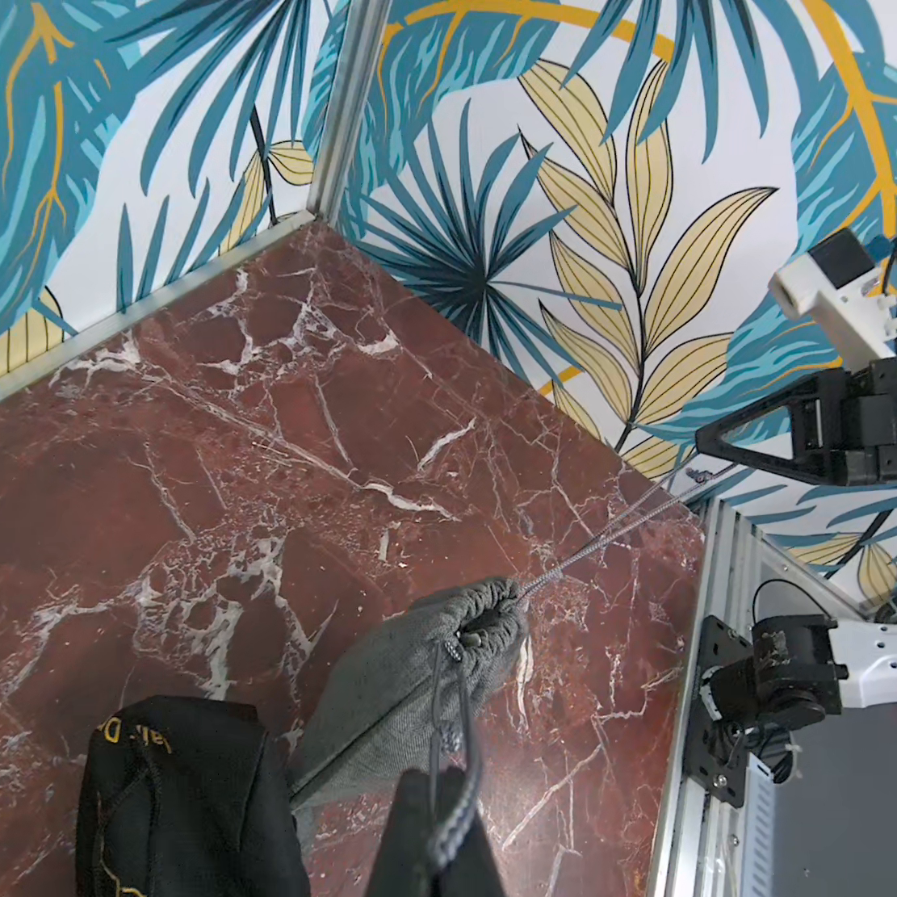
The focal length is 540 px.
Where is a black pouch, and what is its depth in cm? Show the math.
Location: (194, 886)
Edges: (76, 832), (295, 832)
Size in pixels = 295 - 76 = 219 px
Real size ≈ 13.4 cm
Distance from the camera = focal length × real size / size in pixels = 540 × 13.4 / 219 = 33.0 cm
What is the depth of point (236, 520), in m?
0.509
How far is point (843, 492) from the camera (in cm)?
74.6
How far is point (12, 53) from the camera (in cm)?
36.9
